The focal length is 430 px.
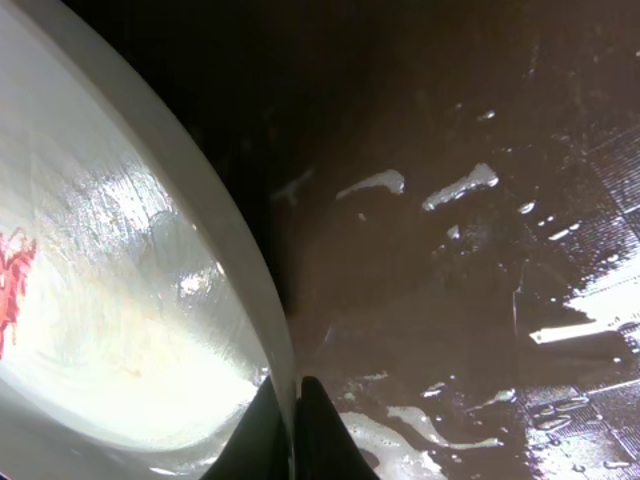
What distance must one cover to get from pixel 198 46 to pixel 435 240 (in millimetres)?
59

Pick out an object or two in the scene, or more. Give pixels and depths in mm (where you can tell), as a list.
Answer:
- wet tray [508,200]: 80 mm
- plate [68,267]

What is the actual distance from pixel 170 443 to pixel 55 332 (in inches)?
1.95

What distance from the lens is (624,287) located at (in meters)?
0.084

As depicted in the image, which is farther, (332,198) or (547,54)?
(332,198)

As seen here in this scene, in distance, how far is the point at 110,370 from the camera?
0.125m

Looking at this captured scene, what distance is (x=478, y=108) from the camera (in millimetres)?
73

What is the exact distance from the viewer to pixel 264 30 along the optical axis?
7.4 cm

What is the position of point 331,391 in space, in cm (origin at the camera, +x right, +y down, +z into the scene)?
(0.3, 4.2, 12.1)

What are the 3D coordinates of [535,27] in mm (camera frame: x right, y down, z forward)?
(32, -31, 65)

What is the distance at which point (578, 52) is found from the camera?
0.066 m

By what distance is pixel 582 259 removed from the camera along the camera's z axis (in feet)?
0.272

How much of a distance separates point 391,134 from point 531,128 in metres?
0.023

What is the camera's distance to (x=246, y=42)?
0.076m

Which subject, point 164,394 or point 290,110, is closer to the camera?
point 290,110

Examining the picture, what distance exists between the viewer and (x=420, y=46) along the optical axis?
7.0 cm

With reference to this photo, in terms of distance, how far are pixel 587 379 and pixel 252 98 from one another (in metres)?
0.093
